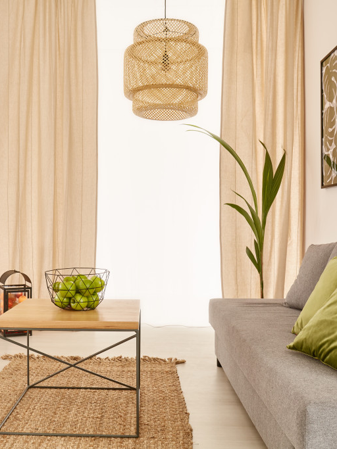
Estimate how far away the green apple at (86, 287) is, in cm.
207.6
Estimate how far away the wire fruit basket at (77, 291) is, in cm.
207.8
